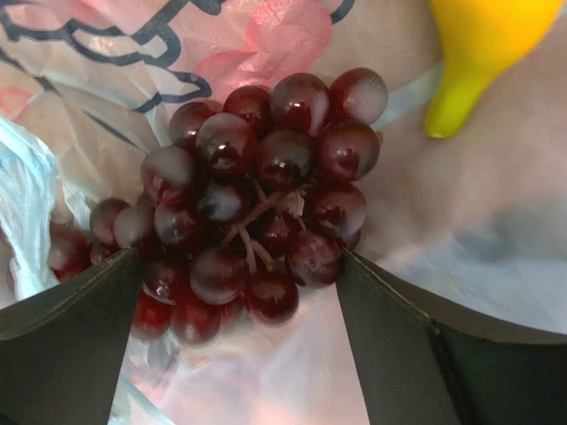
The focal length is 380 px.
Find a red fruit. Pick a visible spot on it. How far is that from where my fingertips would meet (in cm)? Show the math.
Where the fingertips would meet: pixel (240, 255), depth ~ 14.9 cm
Red fruit: pixel (300, 92), depth ~ 12.2 cm
Ahead = object depth - fingertip depth = 12.2 - 14.9 = -2.7 cm
Right of the fingertips ~ 1.9 cm
Down from the fingertips ~ -5.5 cm
Straight-line distance = sqrt(ahead**2 + right**2 + down**2) = sqrt((-2.7)**2 + 1.9**2 + (-5.5)**2) = 6.4 cm
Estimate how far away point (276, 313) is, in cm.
13.3
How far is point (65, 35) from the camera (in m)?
0.14
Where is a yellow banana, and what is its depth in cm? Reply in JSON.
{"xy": [492, 30], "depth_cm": 11.0}
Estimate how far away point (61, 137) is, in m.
0.16
